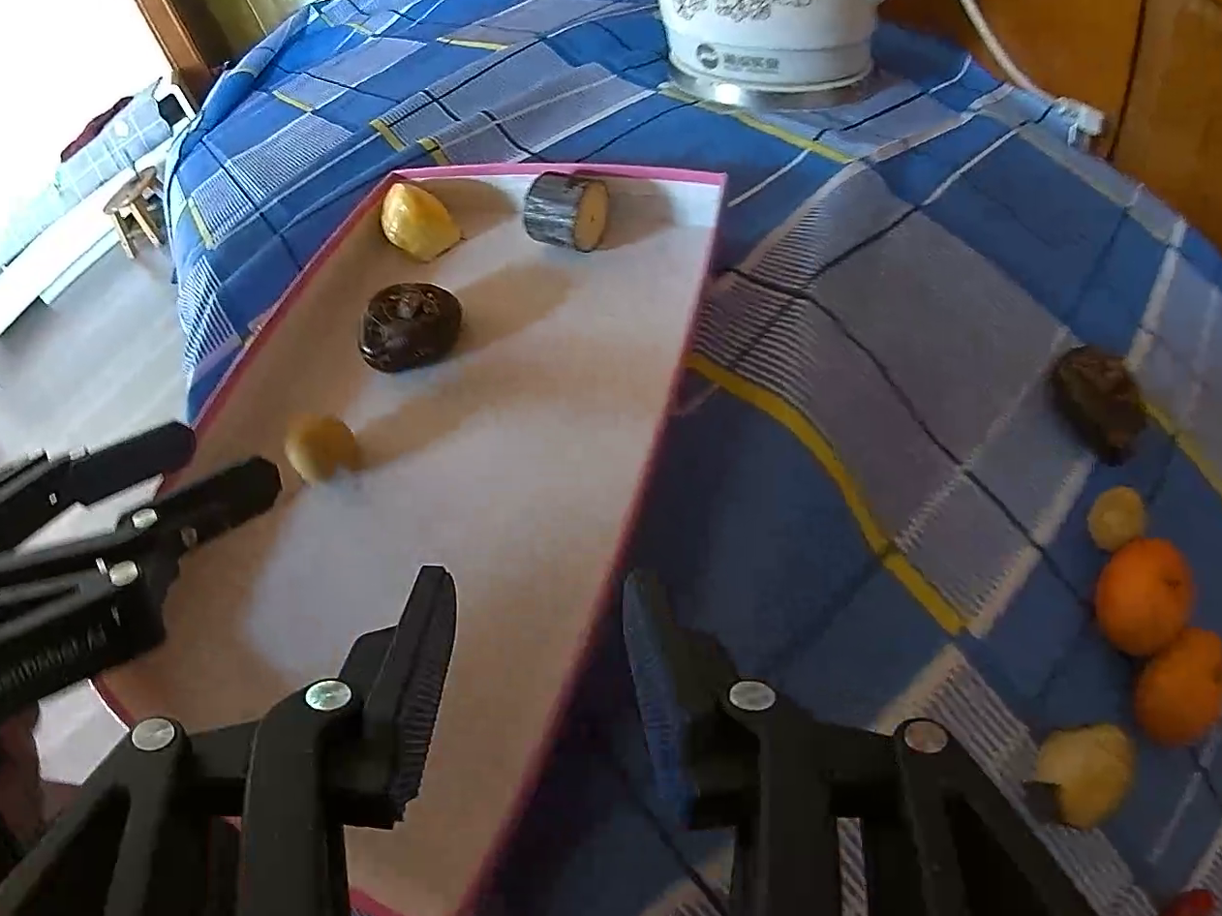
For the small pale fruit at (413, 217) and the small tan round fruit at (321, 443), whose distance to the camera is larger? The small pale fruit lies farther out.
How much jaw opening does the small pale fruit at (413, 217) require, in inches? About 1.3 in across.
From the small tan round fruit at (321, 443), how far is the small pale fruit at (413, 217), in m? It's about 0.130 m.
